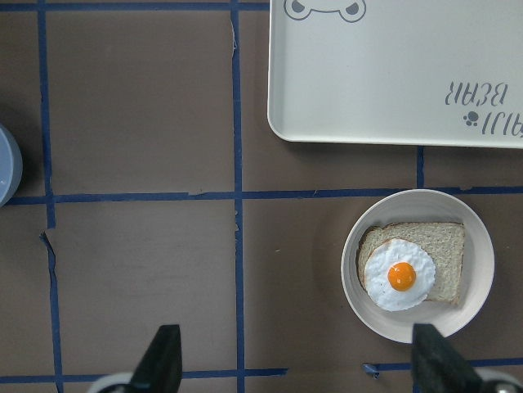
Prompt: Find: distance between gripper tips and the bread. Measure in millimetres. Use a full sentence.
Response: The separation between the fingertips and the bread measures 396 millimeters.

